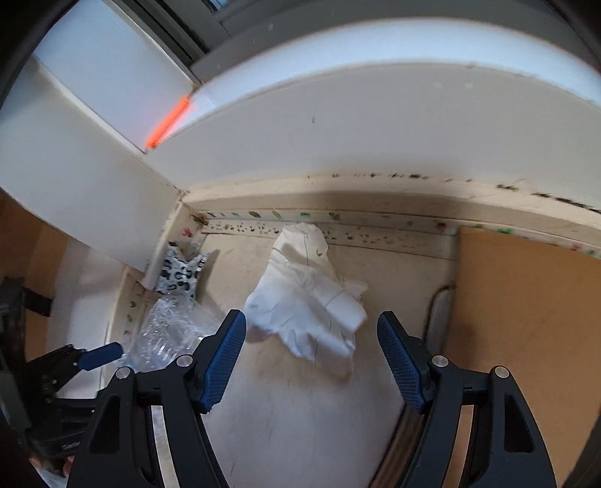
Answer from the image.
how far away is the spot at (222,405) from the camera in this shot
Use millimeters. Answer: Approx. 156 mm.
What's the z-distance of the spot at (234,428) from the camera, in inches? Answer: Approx. 5.7 in.
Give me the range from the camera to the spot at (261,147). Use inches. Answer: Approx. 5.0 in.
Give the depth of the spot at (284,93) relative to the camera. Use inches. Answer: Approx. 3.5 in.
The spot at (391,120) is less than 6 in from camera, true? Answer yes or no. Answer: Yes.
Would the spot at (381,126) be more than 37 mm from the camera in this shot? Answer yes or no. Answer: Yes.
